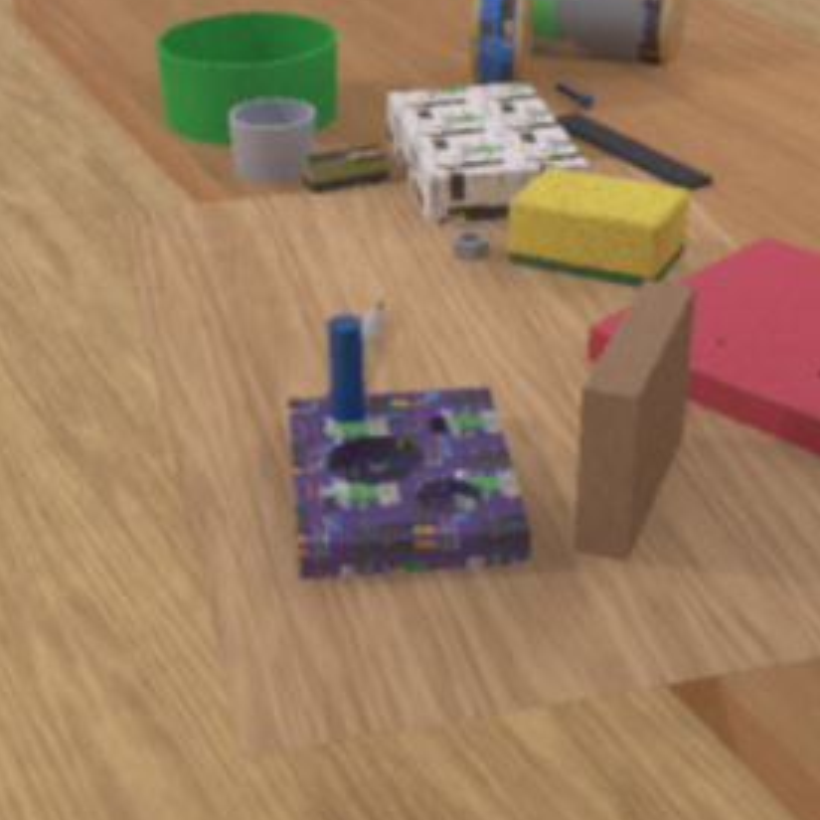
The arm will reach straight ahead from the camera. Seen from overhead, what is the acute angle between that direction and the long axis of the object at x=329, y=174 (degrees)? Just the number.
67

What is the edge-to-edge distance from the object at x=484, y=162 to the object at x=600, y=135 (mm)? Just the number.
17

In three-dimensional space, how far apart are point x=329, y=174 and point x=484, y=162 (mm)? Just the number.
102

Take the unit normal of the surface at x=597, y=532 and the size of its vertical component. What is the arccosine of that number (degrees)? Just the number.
90

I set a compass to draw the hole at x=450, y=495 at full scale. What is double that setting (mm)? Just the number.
27

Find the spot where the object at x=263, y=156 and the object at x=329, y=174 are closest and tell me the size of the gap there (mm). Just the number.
10

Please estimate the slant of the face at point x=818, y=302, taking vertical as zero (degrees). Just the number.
90

